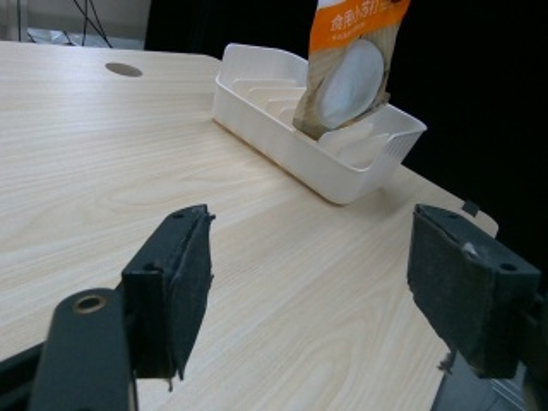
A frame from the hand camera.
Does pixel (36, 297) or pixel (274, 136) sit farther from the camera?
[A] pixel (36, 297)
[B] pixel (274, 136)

[B] pixel (274, 136)

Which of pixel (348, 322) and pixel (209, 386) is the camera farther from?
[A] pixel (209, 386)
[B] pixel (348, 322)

[B] pixel (348, 322)

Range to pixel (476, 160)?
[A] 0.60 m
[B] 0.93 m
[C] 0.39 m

[B] 0.93 m

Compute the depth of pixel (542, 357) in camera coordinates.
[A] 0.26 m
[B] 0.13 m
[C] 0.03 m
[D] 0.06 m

[D] 0.06 m

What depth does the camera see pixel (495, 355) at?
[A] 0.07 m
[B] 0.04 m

[A] 0.07 m

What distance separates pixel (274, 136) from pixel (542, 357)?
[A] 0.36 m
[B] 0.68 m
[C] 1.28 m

[A] 0.36 m

